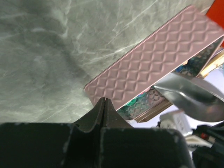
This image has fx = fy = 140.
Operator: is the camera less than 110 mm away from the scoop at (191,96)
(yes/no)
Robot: No
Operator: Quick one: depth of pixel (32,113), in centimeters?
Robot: 17 cm
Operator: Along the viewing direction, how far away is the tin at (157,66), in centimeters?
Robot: 15 cm
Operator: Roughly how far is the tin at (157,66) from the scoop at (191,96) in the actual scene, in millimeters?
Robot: 171 mm
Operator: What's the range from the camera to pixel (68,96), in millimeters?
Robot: 182 mm
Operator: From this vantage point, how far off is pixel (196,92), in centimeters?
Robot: 27 cm
